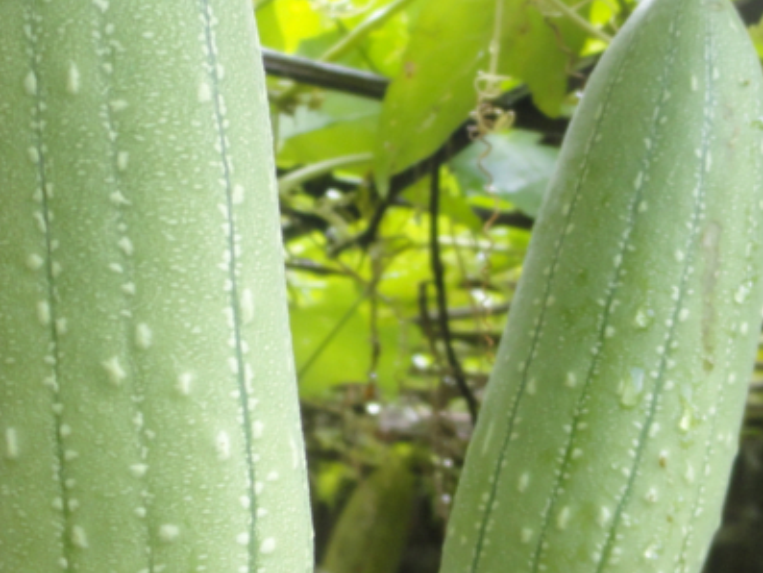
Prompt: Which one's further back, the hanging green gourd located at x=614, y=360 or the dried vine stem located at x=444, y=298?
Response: dried vine stem

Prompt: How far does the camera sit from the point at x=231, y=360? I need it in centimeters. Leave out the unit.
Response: 40.6

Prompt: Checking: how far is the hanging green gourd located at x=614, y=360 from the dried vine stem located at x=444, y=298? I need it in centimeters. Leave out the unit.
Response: 25.4

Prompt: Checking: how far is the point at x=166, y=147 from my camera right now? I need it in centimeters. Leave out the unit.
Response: 40.6

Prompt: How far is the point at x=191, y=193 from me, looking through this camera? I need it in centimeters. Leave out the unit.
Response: 40.6

